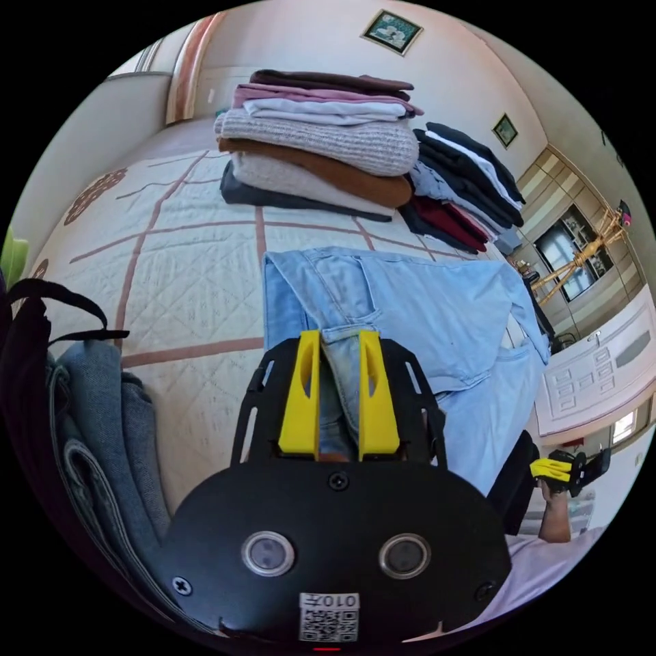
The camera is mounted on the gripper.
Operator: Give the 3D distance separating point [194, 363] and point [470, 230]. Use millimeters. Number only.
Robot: 823
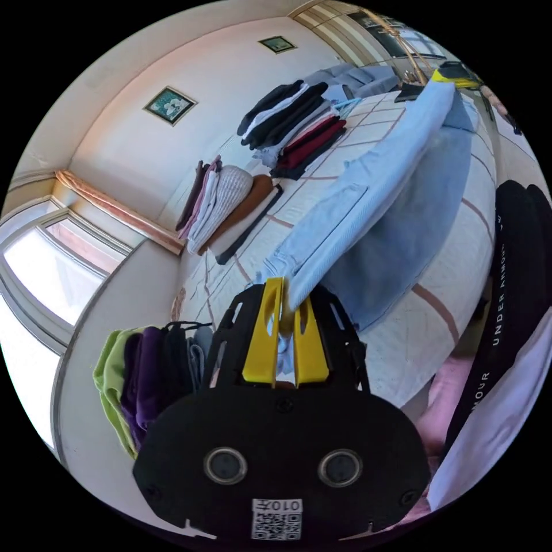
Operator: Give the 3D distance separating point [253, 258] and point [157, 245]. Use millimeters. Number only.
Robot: 2127
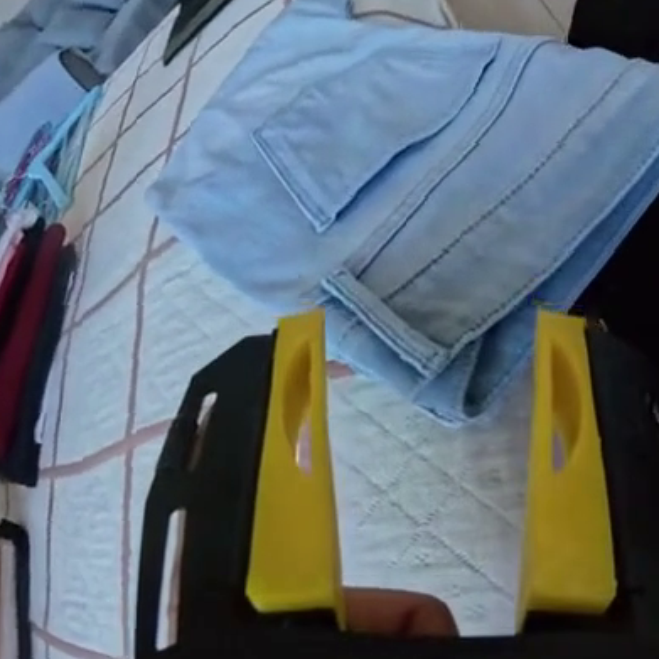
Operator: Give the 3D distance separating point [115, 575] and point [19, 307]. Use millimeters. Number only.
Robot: 452
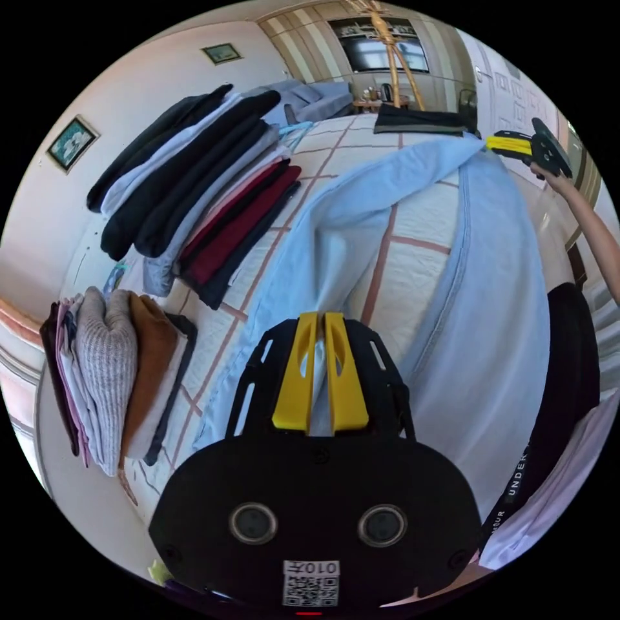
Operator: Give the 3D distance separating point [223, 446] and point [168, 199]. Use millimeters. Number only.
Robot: 331
